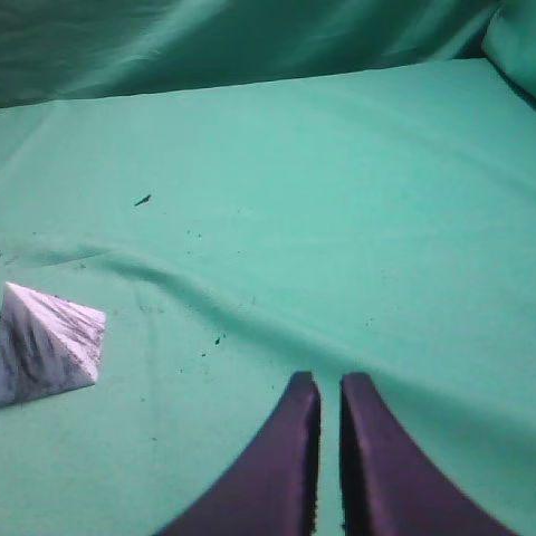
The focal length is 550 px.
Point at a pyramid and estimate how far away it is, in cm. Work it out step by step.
Location: (48, 348)
Edge pixels: (39, 397), (57, 297)
Size in the image = √((57 − 39)² + (397 − 297)²) = 102 px
Real size ≈ 5.6 cm
Depth = focal length × real size ÷ size in the image = 550 × 5.6 ÷ 102 = 30.2 cm
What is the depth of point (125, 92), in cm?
63.6
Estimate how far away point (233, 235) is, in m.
0.398
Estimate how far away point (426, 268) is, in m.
0.351
